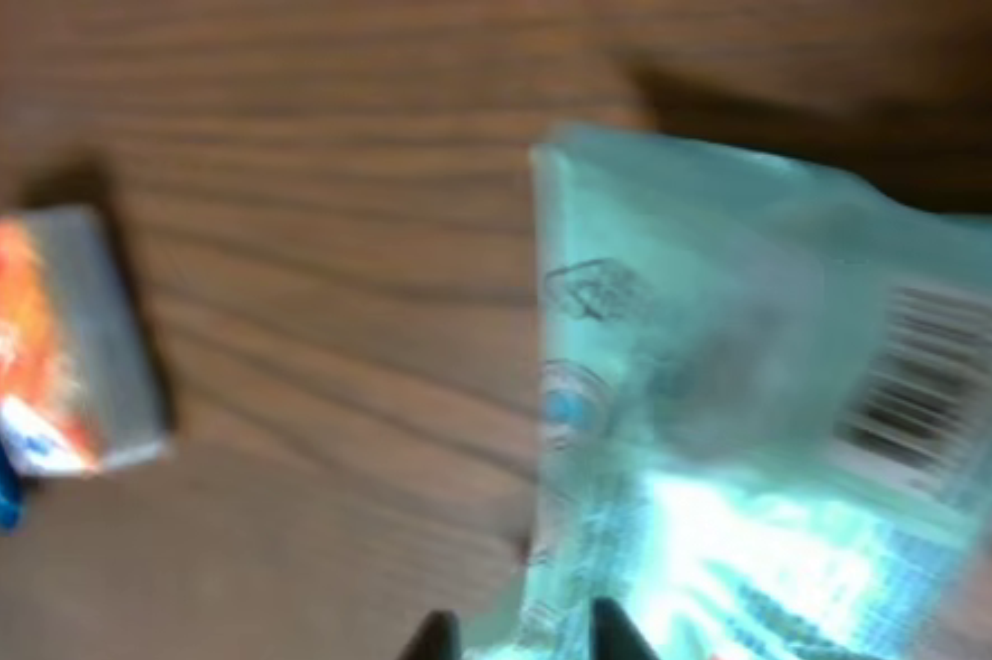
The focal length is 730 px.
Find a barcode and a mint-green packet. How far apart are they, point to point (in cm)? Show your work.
Barcode: at (941, 370), depth ≈ 9.3 cm
Mint-green packet: at (831, 354), depth ≈ 9.8 cm
Gap in the image plane ≈ 1.2 cm
Depth gap = 9.8 − 9.3 = 0.5 cm
Total distance = √(gap in the image plane² + depth gap²) = √(1.2² + 0.5²) = 1.3 cm
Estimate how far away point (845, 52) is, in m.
0.107
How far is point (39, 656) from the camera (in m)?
0.340
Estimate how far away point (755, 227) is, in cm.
10.2
